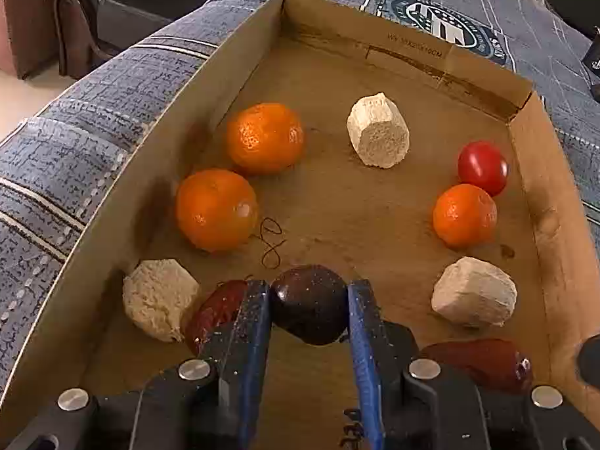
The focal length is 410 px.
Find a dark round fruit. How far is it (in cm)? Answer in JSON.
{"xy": [309, 296], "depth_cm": 11.4}
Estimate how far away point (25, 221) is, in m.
0.134
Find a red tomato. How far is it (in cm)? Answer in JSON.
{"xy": [480, 163], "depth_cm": 20.4}
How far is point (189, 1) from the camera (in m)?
1.032
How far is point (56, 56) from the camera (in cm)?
126.8
